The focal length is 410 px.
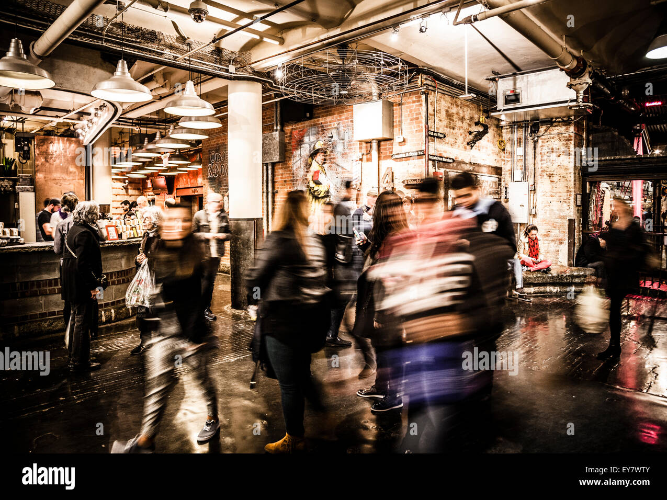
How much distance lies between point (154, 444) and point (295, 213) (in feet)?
6.12

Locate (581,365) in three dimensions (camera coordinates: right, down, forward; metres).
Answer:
(2.73, 1.27, 4.53)

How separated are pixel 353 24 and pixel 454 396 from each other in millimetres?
4786

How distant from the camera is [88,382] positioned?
4179 millimetres

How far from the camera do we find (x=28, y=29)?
5.14m

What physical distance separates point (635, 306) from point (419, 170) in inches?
180

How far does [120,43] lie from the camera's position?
5.31 meters

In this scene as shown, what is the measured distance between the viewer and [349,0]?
17.6ft

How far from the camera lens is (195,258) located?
3076 mm

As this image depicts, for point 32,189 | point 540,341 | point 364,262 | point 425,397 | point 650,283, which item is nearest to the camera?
point 425,397

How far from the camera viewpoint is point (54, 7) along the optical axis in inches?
191

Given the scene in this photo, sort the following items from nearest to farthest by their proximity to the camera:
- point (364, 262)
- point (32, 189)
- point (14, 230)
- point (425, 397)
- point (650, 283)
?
point (425, 397)
point (364, 262)
point (14, 230)
point (650, 283)
point (32, 189)

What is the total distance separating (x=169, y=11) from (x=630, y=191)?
1265 cm

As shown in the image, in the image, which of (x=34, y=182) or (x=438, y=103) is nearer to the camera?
(x=438, y=103)

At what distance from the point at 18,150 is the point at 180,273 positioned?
10894 mm

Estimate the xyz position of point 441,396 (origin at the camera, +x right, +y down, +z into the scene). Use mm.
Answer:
(591, 804, 2266)

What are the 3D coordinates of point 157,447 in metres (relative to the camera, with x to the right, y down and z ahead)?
(-1.25, 1.40, 2.94)

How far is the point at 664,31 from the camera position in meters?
4.74

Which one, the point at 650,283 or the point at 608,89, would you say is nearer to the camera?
the point at 608,89

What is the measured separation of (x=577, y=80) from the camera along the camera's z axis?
20.3 ft

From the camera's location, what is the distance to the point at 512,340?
17.8 ft

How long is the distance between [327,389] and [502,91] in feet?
22.2

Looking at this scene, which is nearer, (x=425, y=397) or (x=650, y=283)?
(x=425, y=397)
